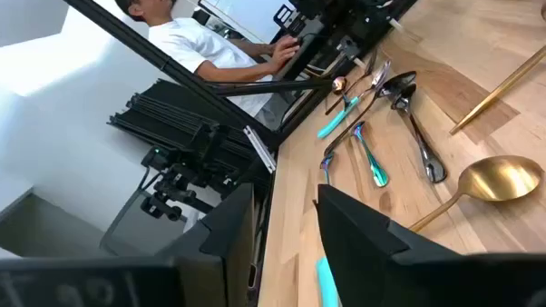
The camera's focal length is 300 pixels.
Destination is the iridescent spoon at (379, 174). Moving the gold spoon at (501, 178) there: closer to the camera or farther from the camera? farther
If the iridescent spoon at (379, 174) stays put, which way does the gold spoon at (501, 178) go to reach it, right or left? left
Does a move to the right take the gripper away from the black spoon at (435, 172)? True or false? false
